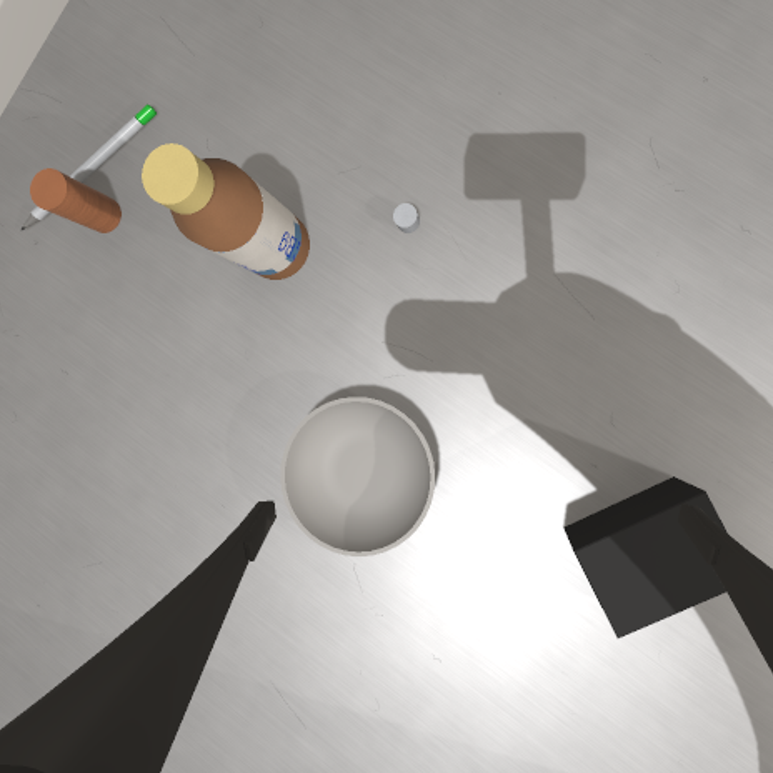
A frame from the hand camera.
* **end effector tip to the pen distance (millimeters):** 411
* **the box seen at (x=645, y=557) in-plane end effector correction (millimeters; count left and up as positive):** [-101, -109]
* **gripper line-up move for the cap (millimeters; count left and up as positive):** [33, 59]
